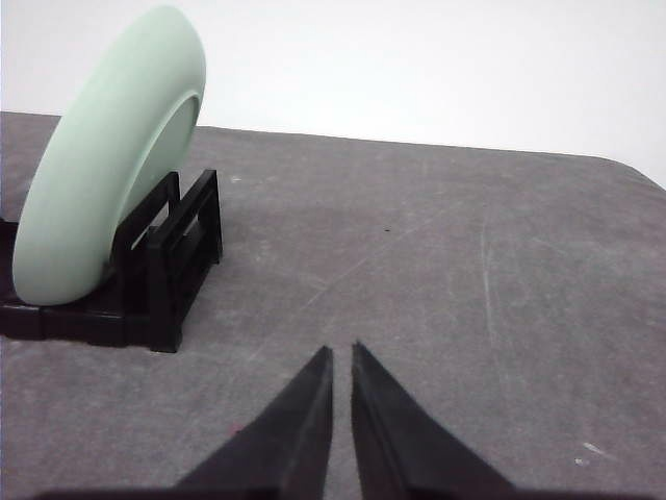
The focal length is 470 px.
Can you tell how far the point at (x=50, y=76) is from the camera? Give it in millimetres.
677 mm.

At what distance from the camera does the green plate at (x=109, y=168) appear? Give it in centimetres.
22.4 cm.

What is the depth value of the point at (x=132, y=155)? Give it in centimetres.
23.3 cm.

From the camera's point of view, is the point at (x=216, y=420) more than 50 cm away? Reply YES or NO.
NO.

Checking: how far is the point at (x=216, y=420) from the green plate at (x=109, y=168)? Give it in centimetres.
14.1 cm.

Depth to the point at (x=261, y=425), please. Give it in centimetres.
8.4 cm.

